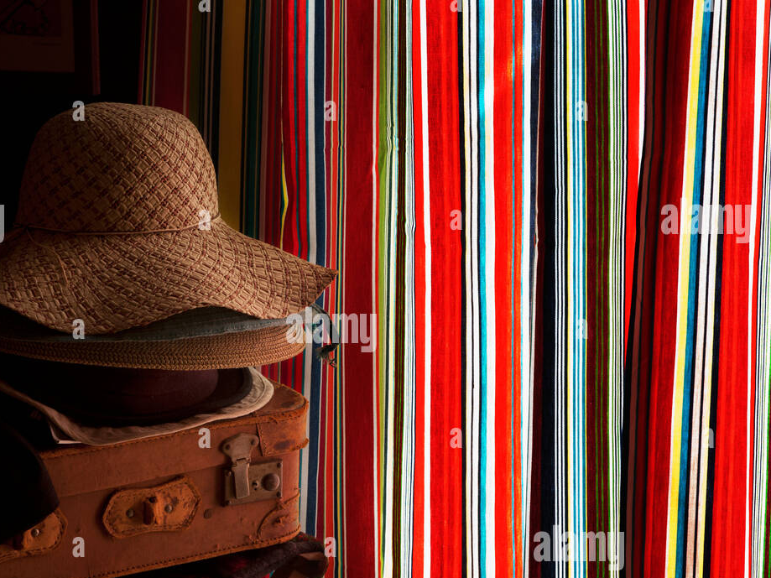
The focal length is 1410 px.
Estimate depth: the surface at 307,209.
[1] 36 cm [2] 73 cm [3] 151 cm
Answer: 3
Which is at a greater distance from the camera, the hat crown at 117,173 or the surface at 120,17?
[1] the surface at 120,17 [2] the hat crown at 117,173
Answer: 1
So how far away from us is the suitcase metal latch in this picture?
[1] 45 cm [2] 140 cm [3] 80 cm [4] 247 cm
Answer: 2
